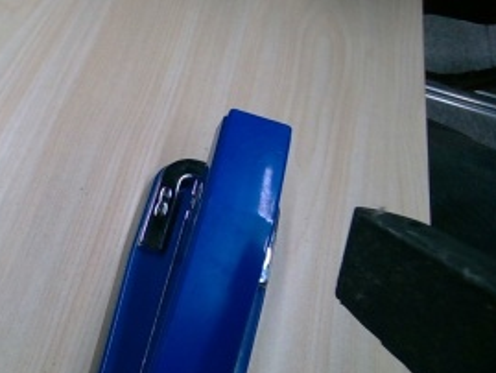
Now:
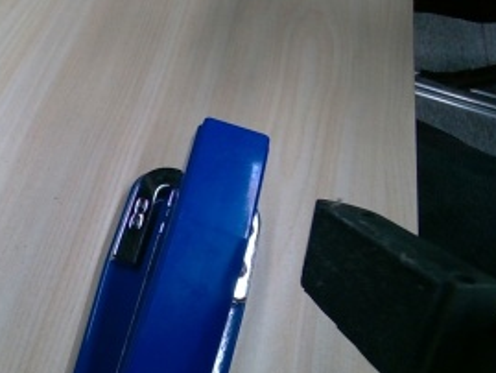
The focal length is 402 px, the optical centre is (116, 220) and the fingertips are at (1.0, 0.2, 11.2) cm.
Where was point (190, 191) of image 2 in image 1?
[218, 178]
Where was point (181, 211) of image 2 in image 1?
[209, 198]
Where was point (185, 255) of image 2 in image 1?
[213, 240]
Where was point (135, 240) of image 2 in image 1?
[161, 228]
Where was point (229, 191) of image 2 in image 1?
[254, 178]
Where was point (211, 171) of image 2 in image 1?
[236, 160]
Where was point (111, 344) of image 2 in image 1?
[141, 324]
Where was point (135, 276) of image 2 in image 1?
[161, 260]
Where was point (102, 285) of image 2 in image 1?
[128, 271]
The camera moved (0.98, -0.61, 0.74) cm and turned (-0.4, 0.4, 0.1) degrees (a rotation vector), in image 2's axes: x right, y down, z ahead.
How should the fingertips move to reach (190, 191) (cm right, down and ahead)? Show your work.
In image 1: (218, 178)
Lens distortion: small
Without the rotation = (218, 178) rotated by (0.4, -0.4, -0.1) degrees = (215, 175)
Disparity in x = 215 - 190 = 25 px
Pixels from centre = 215 - 116 = 99 px
Depth = (focal length * move right - pixels from centre * move ahead) / disparity = (402 * 0.98 - 99 * 0.74) / 25 = (393.96 - 73.26) / 25 = 320.7 / 25 = 12.8 cm
Right of the camera = (x - centre x) * depth / focal length = (190 - 116) * 12.8 / 402 = 2.4 cm
Down from the camera = (y - centre y) * depth / focal length = (191 - 220) * 12.8 / 402 = -0.9 cm
Offset = (right, down, depth) - fingertips = (2.4, -0.9, 12.8) - (1.0, 0.2, 11.2) = (1.4, -1.1, 1.6) cm
If I closed now, would that point be between the fingertips? no
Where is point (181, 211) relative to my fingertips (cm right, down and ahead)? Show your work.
In image 1: (209, 198)
Lens distortion: small
Without the rotation = (209, 198) rotated by (0.4, -0.4, -0.1) degrees = (206, 195)
Disparity in x = 206 - 181 = 25 px
Pixels from centre = 206 - 116 = 90 px
Depth = (focal length * move right - pixels from centre * move ahead) / disparity = (402 * 0.98 - 90 * 0.74) / 25 = (393.96 - 66.6) / 25 = 327.36 / 25 = 13.1 cm
Right of the camera = (x - centre x) * depth / focal length = (181 - 116) * 13.1 / 402 = 2.1 cm
Down from the camera = (y - centre y) * depth / focal length = (211 - 220) * 13.1 / 402 = -0.3 cm
Offset = (right, down, depth) - fingertips = (2.1, -0.3, 13.1) - (1.0, 0.2, 11.2) = (1.1, -0.5, 1.9) cm
If I closed now, would that point be between the fingertips? no
